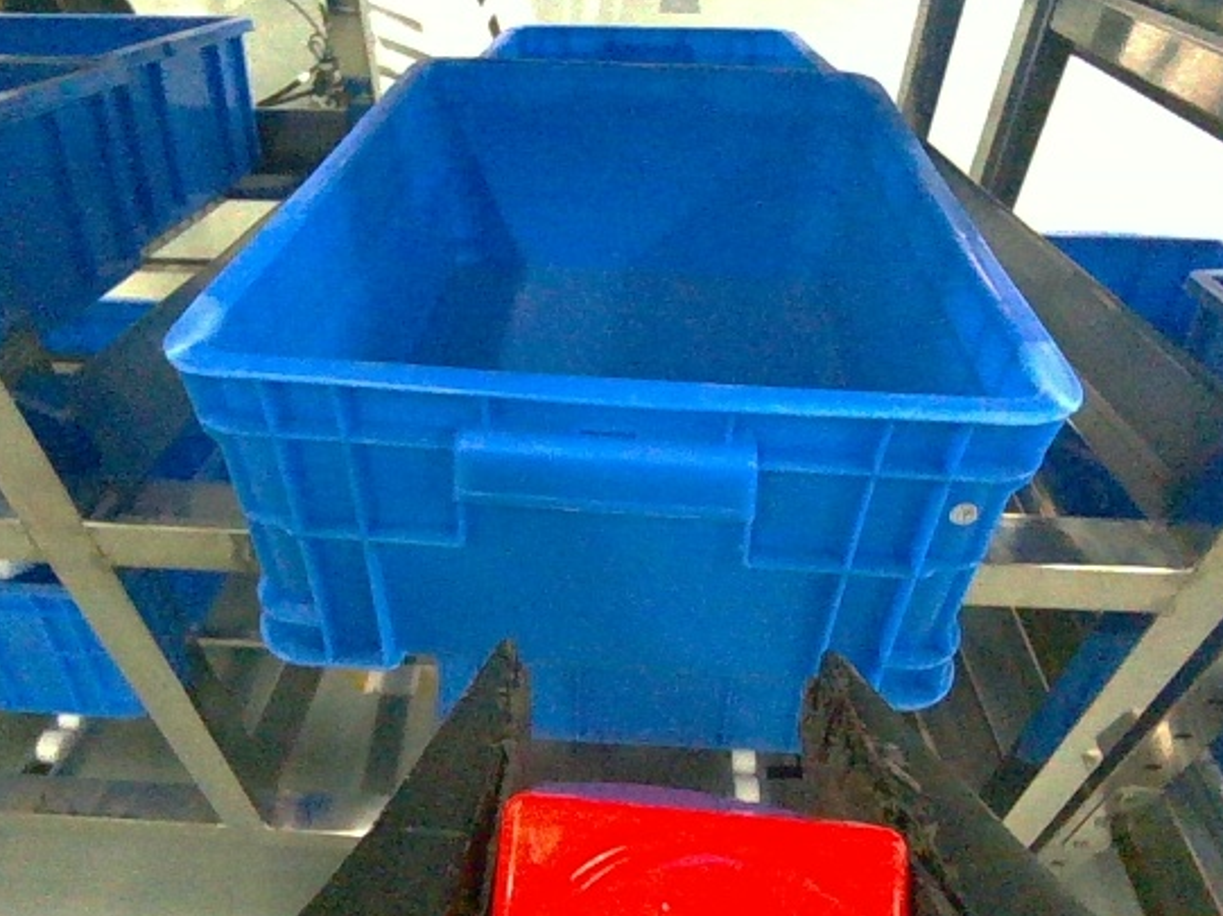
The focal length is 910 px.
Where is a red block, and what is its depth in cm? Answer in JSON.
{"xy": [654, 894], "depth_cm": 6.4}
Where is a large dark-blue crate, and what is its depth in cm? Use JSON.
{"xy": [493, 301], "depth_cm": 69.9}
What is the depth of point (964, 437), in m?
0.29
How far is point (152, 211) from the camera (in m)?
0.87
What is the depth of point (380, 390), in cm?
30.3
